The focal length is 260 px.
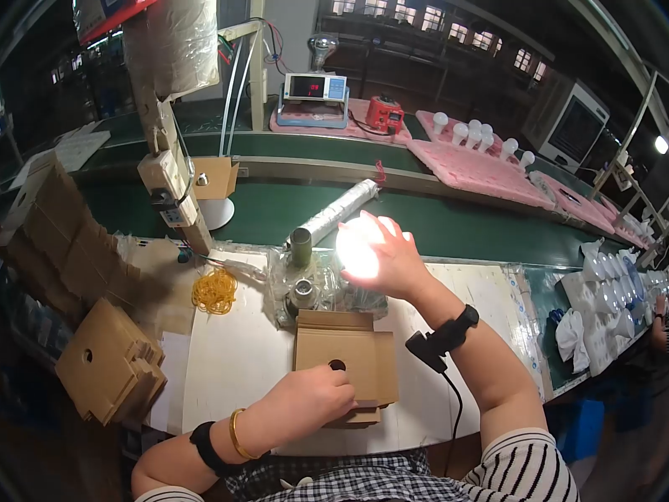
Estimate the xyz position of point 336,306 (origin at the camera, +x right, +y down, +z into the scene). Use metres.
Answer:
(0.003, 0.102, 0.466)

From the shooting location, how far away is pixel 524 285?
1.895 feet

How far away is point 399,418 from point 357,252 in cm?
30.1

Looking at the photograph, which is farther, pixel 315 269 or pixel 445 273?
pixel 445 273

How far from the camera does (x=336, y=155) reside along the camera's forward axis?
0.940 m

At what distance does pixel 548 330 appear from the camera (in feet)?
1.626

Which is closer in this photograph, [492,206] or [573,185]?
[492,206]

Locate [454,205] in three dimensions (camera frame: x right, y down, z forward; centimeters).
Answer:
(38.5, -14.6, 75.6)

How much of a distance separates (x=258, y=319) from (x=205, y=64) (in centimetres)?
41.6

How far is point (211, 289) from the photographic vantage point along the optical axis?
45.8 cm

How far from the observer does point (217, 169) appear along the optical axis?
548mm

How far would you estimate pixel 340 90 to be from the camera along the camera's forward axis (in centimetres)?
75.8

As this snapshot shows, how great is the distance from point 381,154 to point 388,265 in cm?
68.6

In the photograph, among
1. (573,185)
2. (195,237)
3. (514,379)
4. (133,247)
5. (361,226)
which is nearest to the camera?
(514,379)

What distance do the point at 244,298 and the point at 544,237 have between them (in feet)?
3.417

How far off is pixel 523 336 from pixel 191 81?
791 millimetres

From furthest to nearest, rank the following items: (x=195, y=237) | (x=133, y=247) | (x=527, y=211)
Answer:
(x=527, y=211)
(x=133, y=247)
(x=195, y=237)

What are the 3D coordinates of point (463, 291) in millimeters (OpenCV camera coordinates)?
(306, 97, 548)

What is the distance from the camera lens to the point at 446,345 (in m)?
0.311

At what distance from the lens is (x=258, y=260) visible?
0.524 metres

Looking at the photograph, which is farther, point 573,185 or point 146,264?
point 573,185

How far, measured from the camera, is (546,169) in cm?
125.2

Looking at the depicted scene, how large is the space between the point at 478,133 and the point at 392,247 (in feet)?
2.943
